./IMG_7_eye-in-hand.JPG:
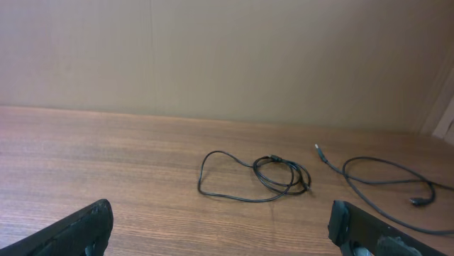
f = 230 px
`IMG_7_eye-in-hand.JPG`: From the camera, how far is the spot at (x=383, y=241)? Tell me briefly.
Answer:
6.7 cm or so.
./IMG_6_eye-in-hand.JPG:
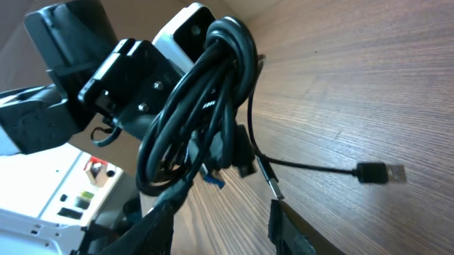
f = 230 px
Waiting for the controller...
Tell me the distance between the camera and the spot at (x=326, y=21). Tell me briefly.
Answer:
About 45.6 cm.
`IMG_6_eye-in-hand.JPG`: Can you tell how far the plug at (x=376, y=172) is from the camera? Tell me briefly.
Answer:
Roughly 23.5 cm.
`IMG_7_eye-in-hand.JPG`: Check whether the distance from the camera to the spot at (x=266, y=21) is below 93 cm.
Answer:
yes
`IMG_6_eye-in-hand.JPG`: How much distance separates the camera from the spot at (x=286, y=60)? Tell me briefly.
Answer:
Maybe 49.9 cm.
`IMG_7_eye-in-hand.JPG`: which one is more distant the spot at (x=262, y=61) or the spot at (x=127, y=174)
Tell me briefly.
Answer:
Farther: the spot at (x=262, y=61)
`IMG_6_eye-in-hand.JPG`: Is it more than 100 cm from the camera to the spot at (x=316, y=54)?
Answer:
no
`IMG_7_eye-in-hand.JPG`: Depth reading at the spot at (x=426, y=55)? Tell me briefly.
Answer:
It's about 56.2 cm away.
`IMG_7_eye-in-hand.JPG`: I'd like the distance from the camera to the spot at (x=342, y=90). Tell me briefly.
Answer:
The spot at (x=342, y=90) sits about 60.9 cm away.
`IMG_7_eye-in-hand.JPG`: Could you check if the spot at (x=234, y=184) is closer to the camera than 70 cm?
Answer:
yes
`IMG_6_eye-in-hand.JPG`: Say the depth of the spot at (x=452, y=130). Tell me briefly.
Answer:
Roughly 20.4 cm from the viewpoint.
